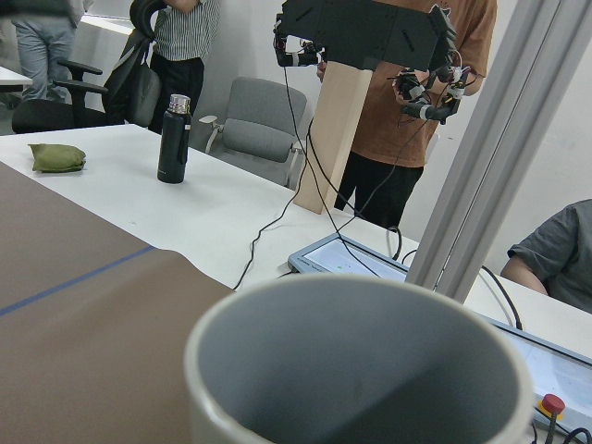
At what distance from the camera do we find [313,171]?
1167 mm

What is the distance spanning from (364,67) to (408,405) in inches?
39.84

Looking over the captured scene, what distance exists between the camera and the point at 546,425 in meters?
0.616

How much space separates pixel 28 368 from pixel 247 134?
2.123m

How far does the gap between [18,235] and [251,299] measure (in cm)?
61.3

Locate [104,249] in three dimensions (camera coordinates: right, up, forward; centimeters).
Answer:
(-28.1, -4.2, 62.3)

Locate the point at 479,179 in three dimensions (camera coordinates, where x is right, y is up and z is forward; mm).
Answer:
(164, 37, 385)

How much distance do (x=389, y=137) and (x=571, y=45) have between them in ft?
3.659

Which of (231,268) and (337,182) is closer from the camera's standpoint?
(231,268)

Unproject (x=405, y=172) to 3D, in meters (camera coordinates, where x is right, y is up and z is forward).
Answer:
(0.376, 0.167, 1.484)

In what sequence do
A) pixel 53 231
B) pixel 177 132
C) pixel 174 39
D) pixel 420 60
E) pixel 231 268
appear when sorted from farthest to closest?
pixel 174 39 → pixel 177 132 → pixel 420 60 → pixel 231 268 → pixel 53 231

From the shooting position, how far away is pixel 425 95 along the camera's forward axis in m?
1.312

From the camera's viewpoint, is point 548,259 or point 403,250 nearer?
point 403,250

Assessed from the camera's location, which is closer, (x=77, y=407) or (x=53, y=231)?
(x=77, y=407)

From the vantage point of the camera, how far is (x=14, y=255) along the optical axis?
56.4 cm

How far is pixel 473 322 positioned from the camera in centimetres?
12.1

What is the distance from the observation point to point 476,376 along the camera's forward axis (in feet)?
0.390

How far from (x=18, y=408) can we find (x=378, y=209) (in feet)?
4.254

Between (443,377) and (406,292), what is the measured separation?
0.027 meters

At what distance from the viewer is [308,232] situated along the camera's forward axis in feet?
3.515

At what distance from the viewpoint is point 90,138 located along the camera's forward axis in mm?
1322

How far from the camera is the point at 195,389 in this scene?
9.7cm

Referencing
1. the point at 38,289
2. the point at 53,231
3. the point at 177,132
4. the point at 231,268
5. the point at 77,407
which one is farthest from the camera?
the point at 177,132
